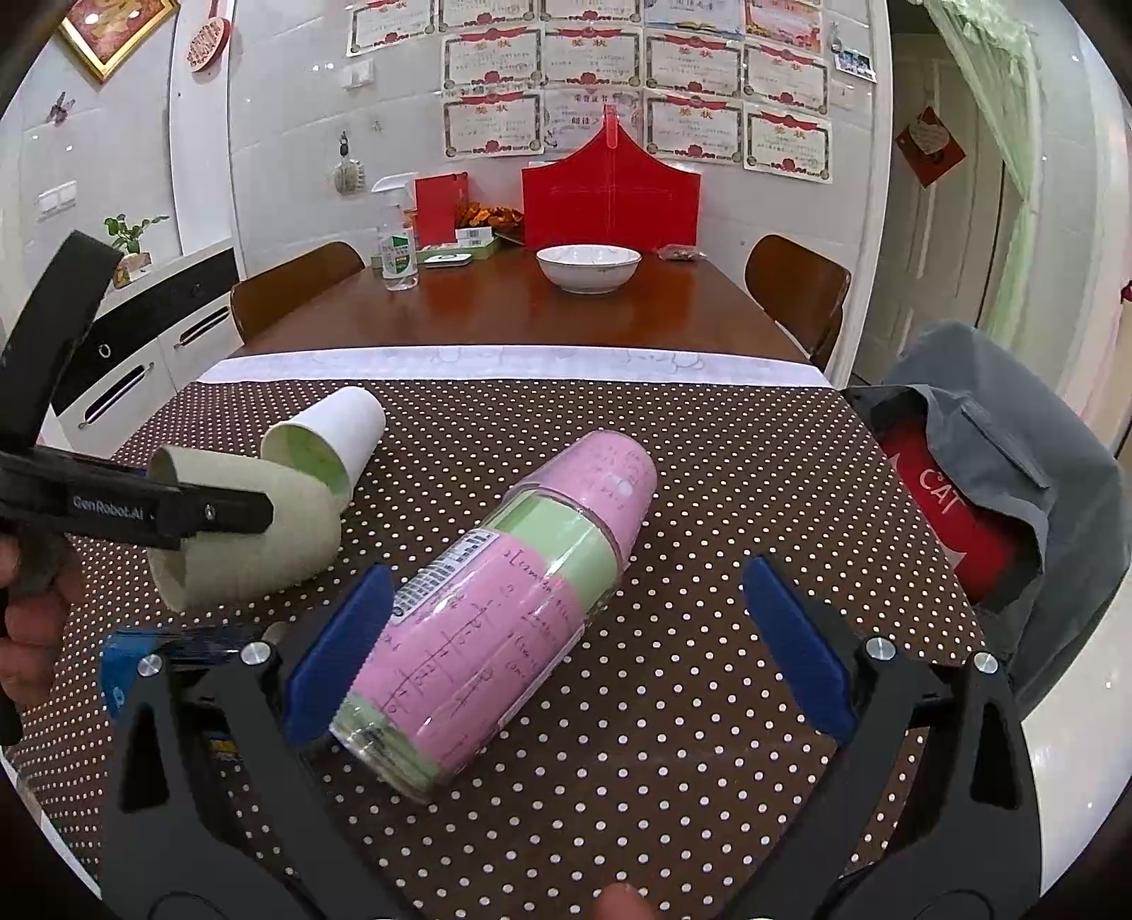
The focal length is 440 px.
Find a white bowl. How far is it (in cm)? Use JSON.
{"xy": [579, 269], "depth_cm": 61.3}
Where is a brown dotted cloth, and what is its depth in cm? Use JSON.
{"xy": [666, 755], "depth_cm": 14.8}
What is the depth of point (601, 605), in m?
0.183
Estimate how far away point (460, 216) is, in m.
1.027
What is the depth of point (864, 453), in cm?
31.4
